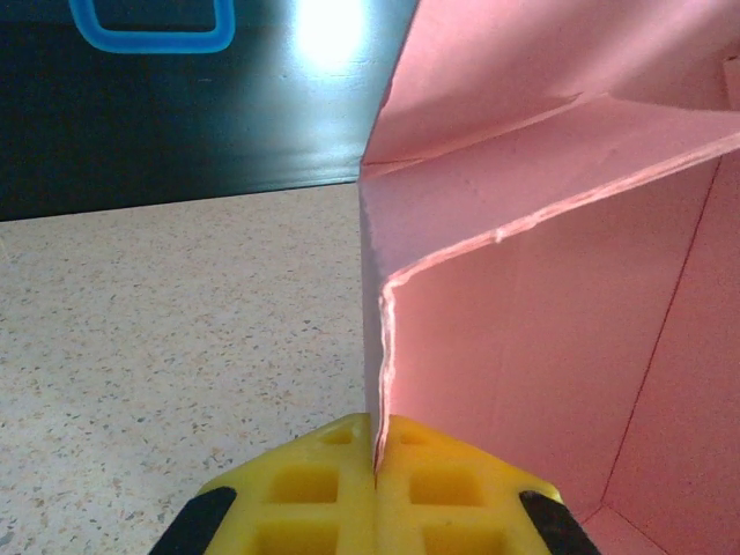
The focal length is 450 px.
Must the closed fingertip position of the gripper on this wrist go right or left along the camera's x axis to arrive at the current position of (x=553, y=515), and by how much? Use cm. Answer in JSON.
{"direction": "right", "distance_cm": 2.3}

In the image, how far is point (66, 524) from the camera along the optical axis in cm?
17.2

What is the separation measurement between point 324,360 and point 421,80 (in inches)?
8.12

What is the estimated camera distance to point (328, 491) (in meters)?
0.071

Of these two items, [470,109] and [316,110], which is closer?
[470,109]

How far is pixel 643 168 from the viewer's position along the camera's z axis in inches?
2.40

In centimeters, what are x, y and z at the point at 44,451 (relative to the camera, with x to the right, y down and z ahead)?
(-14.6, 7.8, 20.0)

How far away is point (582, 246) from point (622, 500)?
0.105 meters

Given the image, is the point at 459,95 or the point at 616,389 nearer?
the point at 459,95

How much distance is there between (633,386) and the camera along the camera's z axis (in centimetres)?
14.4

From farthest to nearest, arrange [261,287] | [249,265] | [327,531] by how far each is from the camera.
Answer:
[249,265] > [261,287] > [327,531]

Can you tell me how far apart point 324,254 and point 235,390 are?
163mm

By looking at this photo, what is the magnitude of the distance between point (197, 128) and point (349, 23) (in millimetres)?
190

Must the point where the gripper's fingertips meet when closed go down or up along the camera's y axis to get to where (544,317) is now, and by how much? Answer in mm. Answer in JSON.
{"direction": "up", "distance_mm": 23}

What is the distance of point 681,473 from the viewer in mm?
142

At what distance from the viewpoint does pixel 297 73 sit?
0.464m

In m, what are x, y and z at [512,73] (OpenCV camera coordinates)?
(0.025, -0.035, 0.078)

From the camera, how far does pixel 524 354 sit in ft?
0.421

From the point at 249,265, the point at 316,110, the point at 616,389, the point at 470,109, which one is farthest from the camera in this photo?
the point at 316,110

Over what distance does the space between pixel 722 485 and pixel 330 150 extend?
0.458 meters

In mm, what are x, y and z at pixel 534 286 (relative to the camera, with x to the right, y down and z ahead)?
(44, 2, 120)

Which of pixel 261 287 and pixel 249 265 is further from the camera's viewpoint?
pixel 249 265

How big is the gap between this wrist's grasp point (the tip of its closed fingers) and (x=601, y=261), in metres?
0.078

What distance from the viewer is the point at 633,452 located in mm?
152

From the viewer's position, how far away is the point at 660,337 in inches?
5.34

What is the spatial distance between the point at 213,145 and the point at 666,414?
44.8 cm

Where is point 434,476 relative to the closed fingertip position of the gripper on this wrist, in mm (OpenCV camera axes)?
(9, -3, -22)
